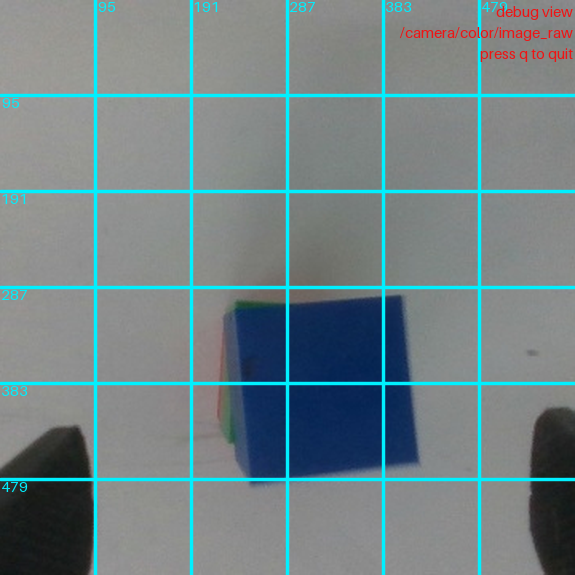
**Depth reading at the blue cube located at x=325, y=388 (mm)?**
Along the camera's viewing axis, the blue cube located at x=325, y=388 is 219 millimetres out.

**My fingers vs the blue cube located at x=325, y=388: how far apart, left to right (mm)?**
The horizontal offset in the image from the tool tip to the blue cube located at x=325, y=388 is 5 millimetres to the right.

